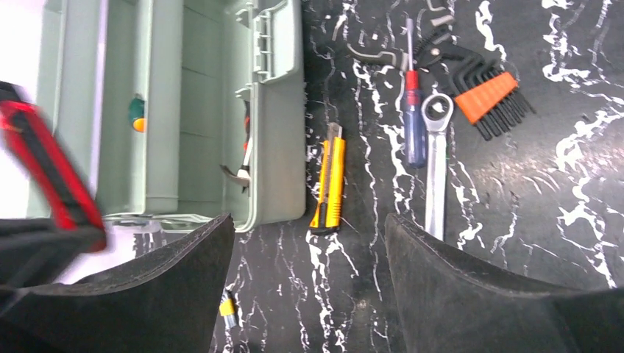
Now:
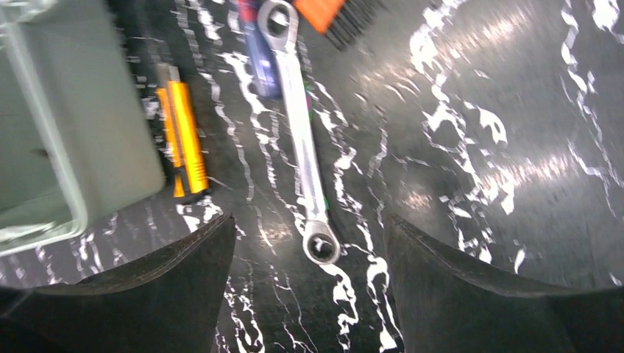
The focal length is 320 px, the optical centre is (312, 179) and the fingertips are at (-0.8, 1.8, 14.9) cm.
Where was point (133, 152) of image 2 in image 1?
[290, 183]
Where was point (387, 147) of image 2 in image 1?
[515, 229]
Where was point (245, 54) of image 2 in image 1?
[399, 127]
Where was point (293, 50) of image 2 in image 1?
[443, 132]
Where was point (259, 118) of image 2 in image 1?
[398, 180]
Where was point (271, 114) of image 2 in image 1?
[411, 178]
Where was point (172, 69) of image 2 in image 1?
[339, 128]
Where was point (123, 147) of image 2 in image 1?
[287, 177]
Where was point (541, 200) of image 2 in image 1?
out of view
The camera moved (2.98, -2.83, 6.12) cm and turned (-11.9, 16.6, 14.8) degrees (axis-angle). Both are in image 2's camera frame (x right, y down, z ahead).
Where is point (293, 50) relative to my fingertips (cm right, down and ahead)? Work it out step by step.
In image 1: (443, 132)
Lens distortion: small
Without the rotation = (443, 132) rotated by (11.9, -16.6, -14.8) degrees = (325, 46)
Shift in x = 325 − 293 = 32 px
Pixels from centre = 325 − 312 = 13 px
Depth = (focal length × move right − pixels from centre × move ahead) ÷ shift = (320 × 2.98 − 13 × 6.12) ÷ 32 = (953.6 − 79.56) ÷ 32 = 874.04 ÷ 32 = 27.3 cm
Right of the camera = (x − centre x) × depth ÷ focal length = (293 − 312) × 27.3 ÷ 320 = -1.6 cm
Down from the camera = (y − centre y) × depth ÷ focal length = (50 − 179) × 27.3 ÷ 320 = -11.0 cm
Offset = (right, down, depth) − fingertips = (-1.6, -11.0, 27.3) − (-0.8, 1.8, 14.9) = (-0.8, -12.8, 12.4) cm
Would the fingertips close on that exact spot? no
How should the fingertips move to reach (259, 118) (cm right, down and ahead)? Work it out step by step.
In image 1: (398, 180)
Lens distortion: small
Without the rotation = (398, 180) rotated by (11.9, -16.6, -14.8) degrees = (294, 104)
Shift in x = 294 − 259 = 35 px
Pixels from centre = 294 − 312 = -18 px
Depth = (focal length × move right − pixels from centre × move ahead) ÷ shift = (320 × 2.98 − (-18) × 6.12) ÷ 35 = (953.6 − (-110.16)) ÷ 35 = 1063.76 ÷ 35 = 30.4 cm
Right of the camera = (x − centre x) × depth ÷ focal length = (259 − 312) × 30.4 ÷ 320 = -5.0 cm
Down from the camera = (y − centre y) × depth ÷ focal length = (118 − 179) × 30.4 ÷ 320 = -5.8 cm
Offset = (right, down, depth) − fingertips = (-5.0, -5.8, 30.4) − (-0.8, 1.8, 14.9) = (-4.2, -7.6, 15.5) cm
Would the fingertips close on that exact spot? no
